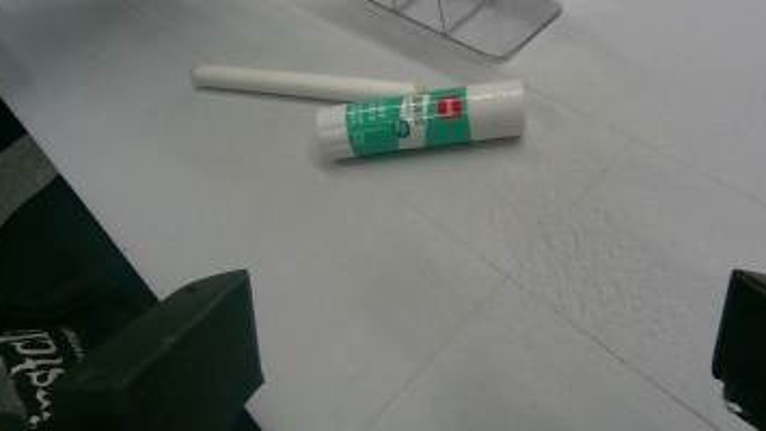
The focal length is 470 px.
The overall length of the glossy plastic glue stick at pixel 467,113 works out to 9.4 cm.
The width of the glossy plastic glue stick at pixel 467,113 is 2.4 cm.
